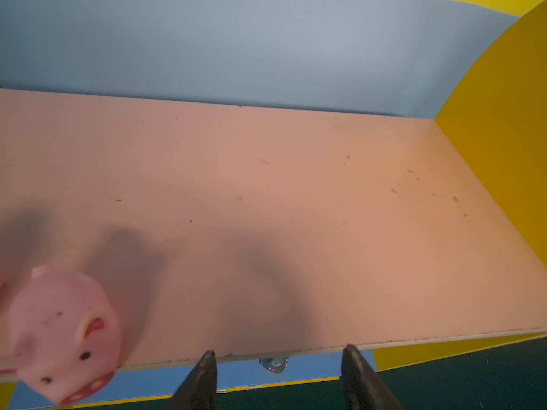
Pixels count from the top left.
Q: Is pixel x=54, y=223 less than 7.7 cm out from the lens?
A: no
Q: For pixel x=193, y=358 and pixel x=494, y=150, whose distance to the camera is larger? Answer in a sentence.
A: Pixel x=494, y=150 is more distant.
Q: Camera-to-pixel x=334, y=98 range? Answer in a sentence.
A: I'd estimate 31.7 cm.
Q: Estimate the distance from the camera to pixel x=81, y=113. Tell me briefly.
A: 19.0 cm from the camera.
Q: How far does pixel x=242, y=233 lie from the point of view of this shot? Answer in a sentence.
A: Its depth is about 14.1 cm.
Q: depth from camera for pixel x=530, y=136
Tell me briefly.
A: 16.3 cm.
